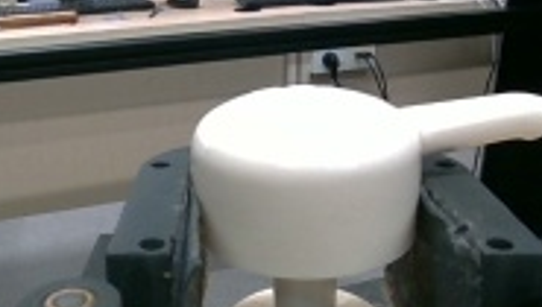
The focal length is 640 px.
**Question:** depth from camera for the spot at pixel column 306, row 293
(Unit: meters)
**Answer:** 0.093

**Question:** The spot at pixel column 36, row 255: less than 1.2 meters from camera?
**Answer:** Nope

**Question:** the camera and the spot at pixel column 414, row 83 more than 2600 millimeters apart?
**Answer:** Nope

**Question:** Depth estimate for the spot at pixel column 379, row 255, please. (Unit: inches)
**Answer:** 3.5

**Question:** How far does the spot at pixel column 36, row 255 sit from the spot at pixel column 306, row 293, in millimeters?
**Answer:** 1948

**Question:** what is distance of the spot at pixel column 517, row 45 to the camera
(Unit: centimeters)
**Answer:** 124.0

